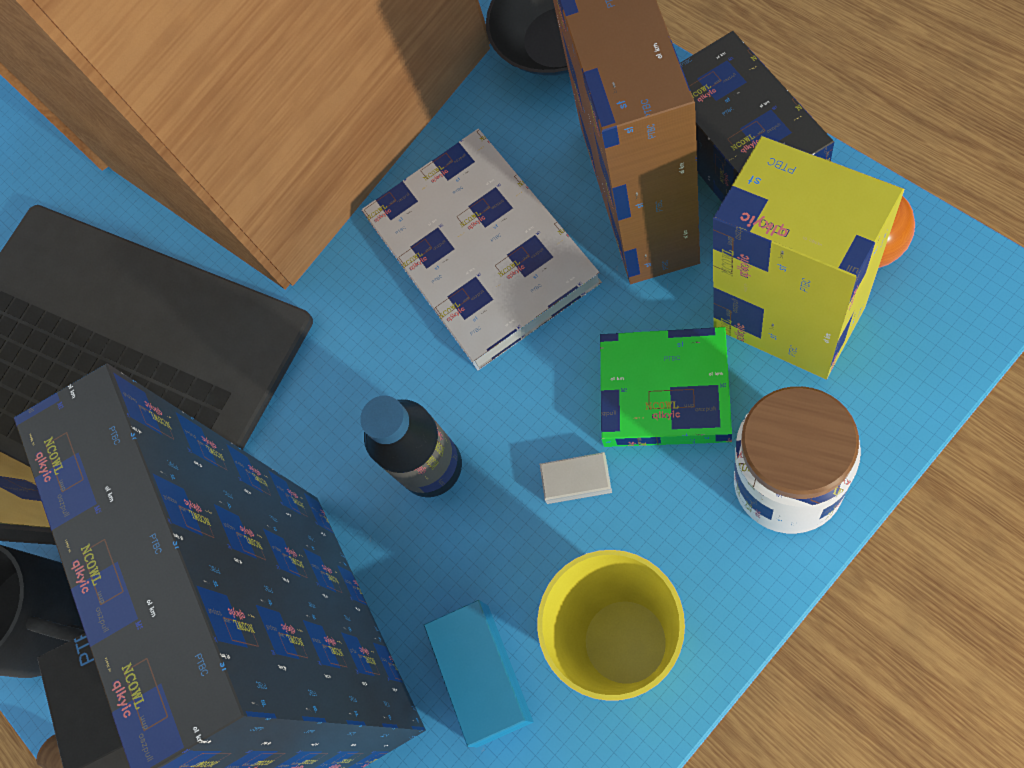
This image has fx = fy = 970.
The distance separating the bottle @ 410,445 and the box @ 636,129 is roughly 253 millimetres.
The spot at pixel 306,569 sits 629 millimetres from the camera.
Behind the box @ 636,129, at a greater camera distance, sits the block @ 575,478, by 124 millimetres.
The distance between the camera and the bottle @ 410,445 comes out to 661 millimetres.
In this image, the depth of the spot at pixel 183,678 is roughly 432 millimetres.
In this image, the depth of the spot at pixel 198,213 is roughly 779 millimetres.
Relative to the camera, the spot at pixel 475,28 sits at a depth of 851 millimetres.
Out of the spot at pixel 146,203 and the spot at pixel 587,635, the one further from the camera is the spot at pixel 146,203.
